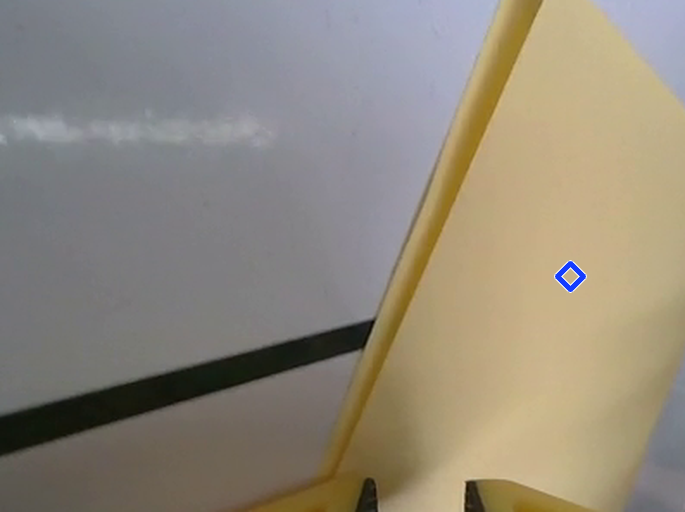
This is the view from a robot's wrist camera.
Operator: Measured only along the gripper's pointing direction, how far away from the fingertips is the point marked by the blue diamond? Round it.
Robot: 4 centimeters
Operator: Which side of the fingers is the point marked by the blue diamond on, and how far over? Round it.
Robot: right 3 centimeters
